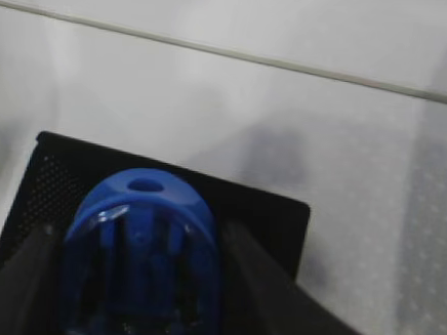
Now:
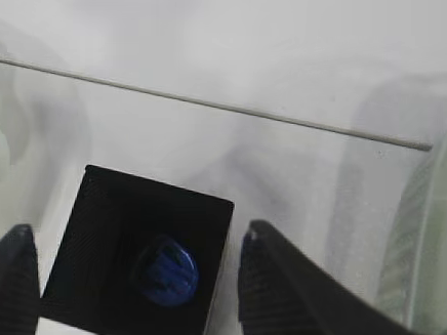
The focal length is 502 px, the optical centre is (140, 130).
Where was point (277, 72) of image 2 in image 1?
[323, 9]
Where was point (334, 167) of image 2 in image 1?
[407, 143]
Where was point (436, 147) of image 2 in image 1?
out of view
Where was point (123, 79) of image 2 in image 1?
[106, 16]
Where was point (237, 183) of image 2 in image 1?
[268, 165]
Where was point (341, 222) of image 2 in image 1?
[420, 223]
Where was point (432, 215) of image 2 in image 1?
out of view
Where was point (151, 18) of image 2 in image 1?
out of view
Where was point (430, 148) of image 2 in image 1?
out of view
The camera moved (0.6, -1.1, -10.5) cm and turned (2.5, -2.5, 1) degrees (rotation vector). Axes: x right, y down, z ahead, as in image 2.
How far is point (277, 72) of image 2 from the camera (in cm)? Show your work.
Same point in image 1: (323, 9)
Lens distortion: small
Without the rotation = (323, 9) rotated by (-2.5, 2.5, -1) degrees = (344, 27)
Shift in x = 344 - 277 = 67 px
Pixels from centre = 344 - 140 = 204 px
Depth = (focal length * move right - pixels from centre * move ahead) / shift = (502 * 0.6 - 204 * (-10.5)) / 67 = (301.2 - (-2142)) / 67 = 2443.2 / 67 = 36.5 cm
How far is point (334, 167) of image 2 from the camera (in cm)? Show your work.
Same point in image 1: (407, 143)
Lens distortion: small
Without the rotation = (407, 143) rotated by (-2.5, 2.5, -1) degrees = (437, 161)
Shift in x = 437 - 334 = 103 px
Pixels from centre = 437 - 140 = 297 px
Depth = (focal length * move right - pixels from centre * move ahead) / shift = (502 * 0.6 - 297 * (-10.5)) / 103 = (301.2 - (-3118.5)) / 103 = 3419.7 / 103 = 33.2 cm
